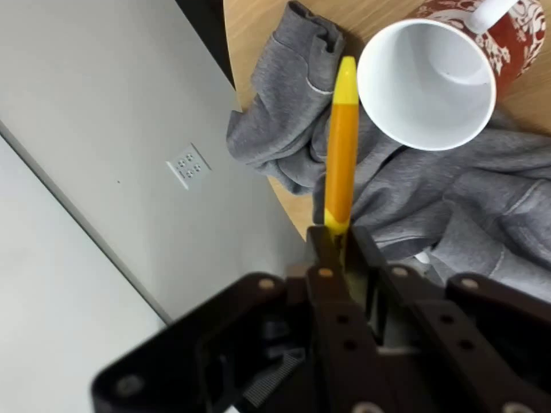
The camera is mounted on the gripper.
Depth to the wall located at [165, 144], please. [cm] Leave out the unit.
145.6
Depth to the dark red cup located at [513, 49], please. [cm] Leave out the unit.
26.1
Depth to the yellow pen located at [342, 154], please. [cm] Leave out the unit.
16.1
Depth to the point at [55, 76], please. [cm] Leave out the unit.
127.7
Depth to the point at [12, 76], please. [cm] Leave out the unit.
122.0
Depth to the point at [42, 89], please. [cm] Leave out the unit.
126.0
